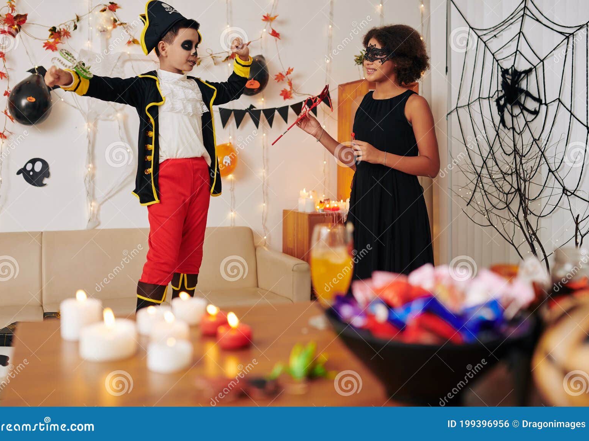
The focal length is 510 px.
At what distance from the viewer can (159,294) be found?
1.92 m

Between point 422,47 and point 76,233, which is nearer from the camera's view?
point 422,47

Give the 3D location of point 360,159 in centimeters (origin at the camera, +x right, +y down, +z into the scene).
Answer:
(22, -20, 167)

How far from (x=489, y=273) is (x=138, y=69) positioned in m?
2.88

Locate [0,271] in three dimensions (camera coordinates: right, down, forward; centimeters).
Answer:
(-155, 27, 267)

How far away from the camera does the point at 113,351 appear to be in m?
0.70

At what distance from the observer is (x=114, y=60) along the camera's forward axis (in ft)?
9.69

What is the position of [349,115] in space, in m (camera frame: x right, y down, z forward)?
(0.37, -0.71, 3.42)

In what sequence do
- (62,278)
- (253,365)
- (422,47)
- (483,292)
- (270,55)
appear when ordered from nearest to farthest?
(483,292), (253,365), (422,47), (62,278), (270,55)

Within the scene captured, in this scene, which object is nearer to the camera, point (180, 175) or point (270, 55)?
point (180, 175)

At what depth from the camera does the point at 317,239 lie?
0.78 metres

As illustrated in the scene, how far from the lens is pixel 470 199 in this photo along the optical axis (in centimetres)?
253

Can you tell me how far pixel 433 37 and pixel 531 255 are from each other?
1.17 m

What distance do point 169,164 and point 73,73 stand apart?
0.47 metres

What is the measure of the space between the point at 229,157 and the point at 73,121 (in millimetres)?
924

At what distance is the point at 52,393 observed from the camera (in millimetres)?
590

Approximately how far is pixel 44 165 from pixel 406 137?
6.94 feet

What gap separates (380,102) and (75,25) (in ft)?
6.54

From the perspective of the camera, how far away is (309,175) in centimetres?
351

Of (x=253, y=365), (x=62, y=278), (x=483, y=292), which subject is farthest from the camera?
(x=62, y=278)

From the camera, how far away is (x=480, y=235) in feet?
8.02

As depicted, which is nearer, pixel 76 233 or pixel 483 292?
pixel 483 292

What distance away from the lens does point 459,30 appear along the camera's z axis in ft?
7.77
